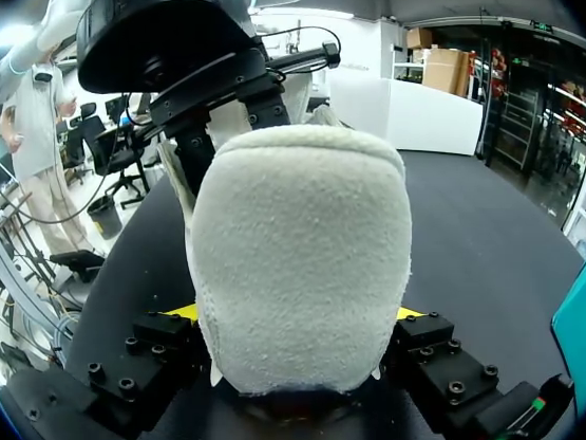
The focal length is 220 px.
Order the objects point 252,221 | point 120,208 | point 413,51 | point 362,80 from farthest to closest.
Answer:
point 413,51 → point 120,208 → point 362,80 → point 252,221

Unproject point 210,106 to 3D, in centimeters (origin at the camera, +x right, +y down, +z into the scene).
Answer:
(-4.8, -6.6, 11.2)

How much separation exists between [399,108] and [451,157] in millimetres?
181

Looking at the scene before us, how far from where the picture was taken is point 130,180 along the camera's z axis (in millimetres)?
1816

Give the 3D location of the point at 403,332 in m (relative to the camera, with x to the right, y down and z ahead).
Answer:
(0.041, 0.042, 0.068)

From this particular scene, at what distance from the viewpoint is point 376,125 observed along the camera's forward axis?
1.332 ft

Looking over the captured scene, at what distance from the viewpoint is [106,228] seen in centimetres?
127.0

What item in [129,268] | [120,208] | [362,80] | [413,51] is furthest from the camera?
[413,51]

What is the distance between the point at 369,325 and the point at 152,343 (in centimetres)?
7.5

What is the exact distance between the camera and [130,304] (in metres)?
0.131

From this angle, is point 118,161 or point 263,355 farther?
point 118,161

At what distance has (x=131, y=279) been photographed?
5.91 inches

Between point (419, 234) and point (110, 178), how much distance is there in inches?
122.74

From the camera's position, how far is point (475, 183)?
11.69 inches

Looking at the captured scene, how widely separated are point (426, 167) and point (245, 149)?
0.384m

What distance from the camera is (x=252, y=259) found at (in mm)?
53

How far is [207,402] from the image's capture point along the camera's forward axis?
0.271 feet

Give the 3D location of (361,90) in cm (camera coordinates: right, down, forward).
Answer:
(15.5, -29.5, 43.1)

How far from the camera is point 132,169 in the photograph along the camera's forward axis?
2018 millimetres

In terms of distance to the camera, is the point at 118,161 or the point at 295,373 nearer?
the point at 295,373

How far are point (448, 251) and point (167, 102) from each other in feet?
0.818

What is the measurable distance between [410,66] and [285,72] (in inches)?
192.66

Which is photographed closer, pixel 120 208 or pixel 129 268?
pixel 129 268
